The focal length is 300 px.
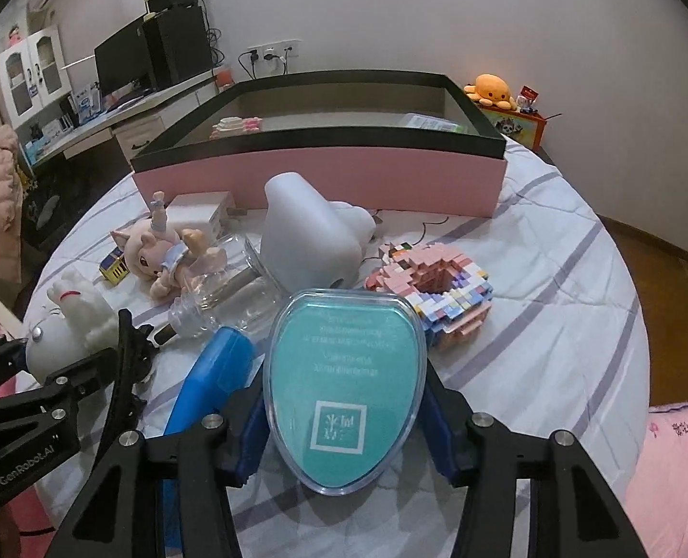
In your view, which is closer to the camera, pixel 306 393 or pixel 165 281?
pixel 306 393

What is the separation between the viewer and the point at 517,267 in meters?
0.15

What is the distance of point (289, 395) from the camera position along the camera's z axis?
3.41 inches

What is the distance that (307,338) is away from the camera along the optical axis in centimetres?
9.8

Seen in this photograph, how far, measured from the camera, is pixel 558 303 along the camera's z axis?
5.25 inches

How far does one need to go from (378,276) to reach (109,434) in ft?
0.48

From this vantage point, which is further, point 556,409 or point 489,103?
point 489,103

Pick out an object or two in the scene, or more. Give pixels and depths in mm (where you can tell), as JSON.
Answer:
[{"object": "pink box", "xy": [322, 183]}, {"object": "brick model", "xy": [440, 293]}, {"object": "teal insert", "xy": [344, 389], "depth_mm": 87}]

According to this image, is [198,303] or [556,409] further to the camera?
[198,303]

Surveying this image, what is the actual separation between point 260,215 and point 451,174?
130 millimetres

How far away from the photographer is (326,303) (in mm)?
106

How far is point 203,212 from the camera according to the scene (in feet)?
0.59

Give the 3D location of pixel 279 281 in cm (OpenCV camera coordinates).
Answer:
(-3.0, 0.1, 13.5)

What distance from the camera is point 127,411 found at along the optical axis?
0.331 feet

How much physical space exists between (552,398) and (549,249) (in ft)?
0.34

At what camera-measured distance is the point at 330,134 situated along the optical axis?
0.16 meters

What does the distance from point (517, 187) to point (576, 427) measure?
191 mm

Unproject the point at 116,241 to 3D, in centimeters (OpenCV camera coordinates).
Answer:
(-14.4, -2.6, 14.6)
